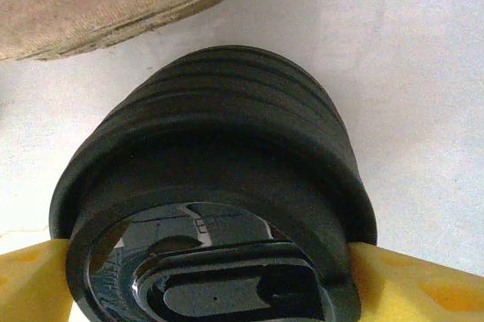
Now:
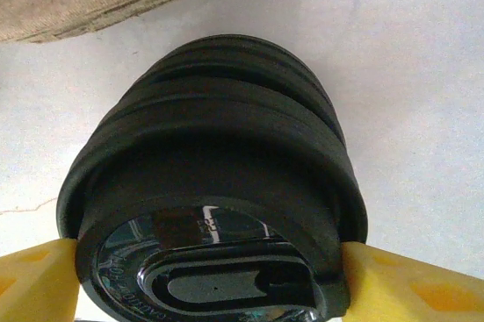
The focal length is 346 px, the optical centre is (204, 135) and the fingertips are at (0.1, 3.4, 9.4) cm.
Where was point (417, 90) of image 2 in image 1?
[442, 110]
